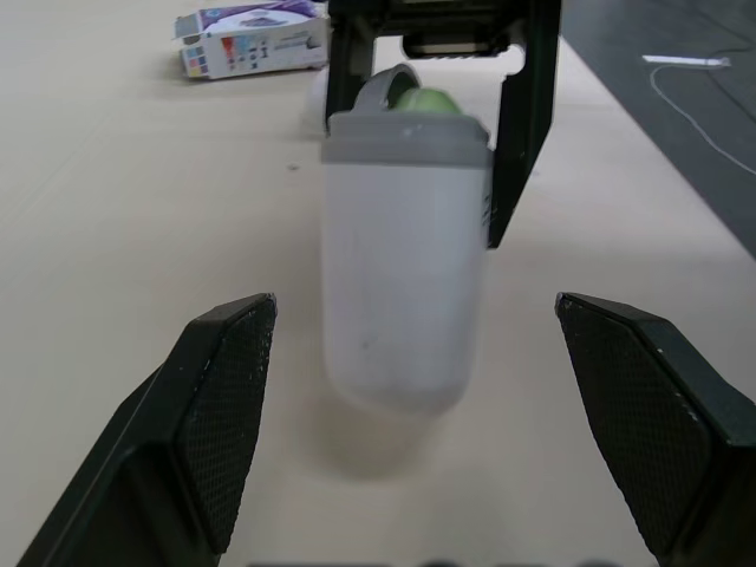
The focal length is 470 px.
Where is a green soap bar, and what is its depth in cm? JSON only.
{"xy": [416, 99], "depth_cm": 12.0}
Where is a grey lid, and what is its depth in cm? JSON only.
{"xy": [369, 135], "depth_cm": 10.9}
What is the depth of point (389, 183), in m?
0.110
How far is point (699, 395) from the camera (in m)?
0.062
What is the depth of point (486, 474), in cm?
14.2
